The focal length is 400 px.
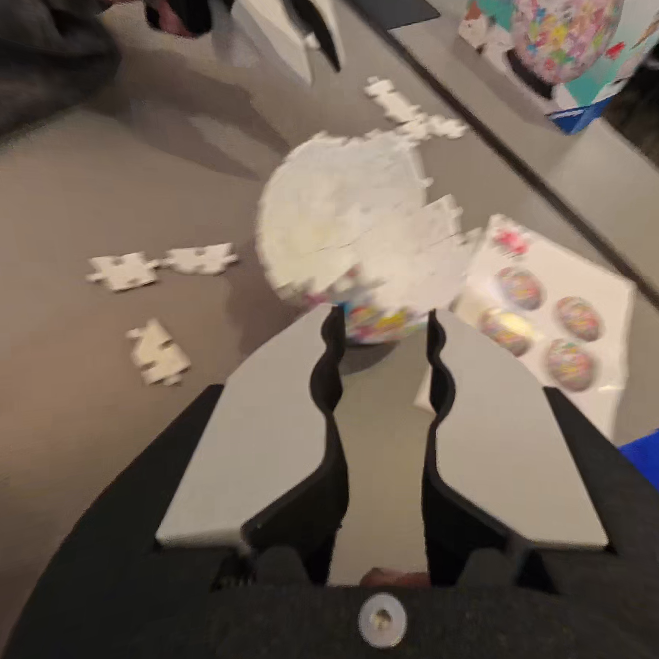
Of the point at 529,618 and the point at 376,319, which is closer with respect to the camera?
the point at 529,618

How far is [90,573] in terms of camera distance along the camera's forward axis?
0.06m

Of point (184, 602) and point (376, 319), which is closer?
point (184, 602)

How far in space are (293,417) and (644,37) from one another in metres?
0.49

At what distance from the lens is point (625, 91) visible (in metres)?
1.67

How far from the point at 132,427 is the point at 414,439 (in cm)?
17.4

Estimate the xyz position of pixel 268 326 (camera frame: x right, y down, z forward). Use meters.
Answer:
(-0.040, -0.001, 0.292)

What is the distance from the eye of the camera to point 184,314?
11.40 inches

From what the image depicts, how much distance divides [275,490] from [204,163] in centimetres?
33.6

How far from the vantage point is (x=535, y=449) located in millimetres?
71

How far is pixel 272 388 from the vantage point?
93 mm

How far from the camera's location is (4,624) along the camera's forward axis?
0.21 metres

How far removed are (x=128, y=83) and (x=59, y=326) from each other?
231 millimetres

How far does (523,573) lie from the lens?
5.8 centimetres

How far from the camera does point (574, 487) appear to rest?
0.06 m

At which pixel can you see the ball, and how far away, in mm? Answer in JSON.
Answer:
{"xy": [353, 229], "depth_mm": 249}

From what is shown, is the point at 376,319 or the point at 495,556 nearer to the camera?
the point at 495,556

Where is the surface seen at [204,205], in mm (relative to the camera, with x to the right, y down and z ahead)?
(-92, -95, 332)
